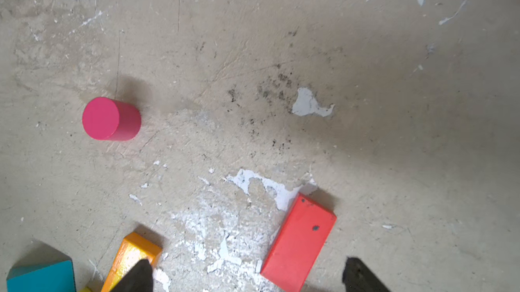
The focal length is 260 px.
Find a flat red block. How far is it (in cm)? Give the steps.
Pixel: (297, 243)
Edges: (276, 285), (318, 203)
Apparent span = sqrt((318 - 276)^2 + (285 - 203)^2) = 92 px
Real span ≈ 6.1 cm
Distance = focal length * real span / apparent span = 260 * 6.1 / 92 = 17.2 cm
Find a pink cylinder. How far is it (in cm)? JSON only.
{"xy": [110, 118], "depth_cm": 18.9}
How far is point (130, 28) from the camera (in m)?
0.225
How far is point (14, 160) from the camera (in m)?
0.231
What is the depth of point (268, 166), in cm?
20.4
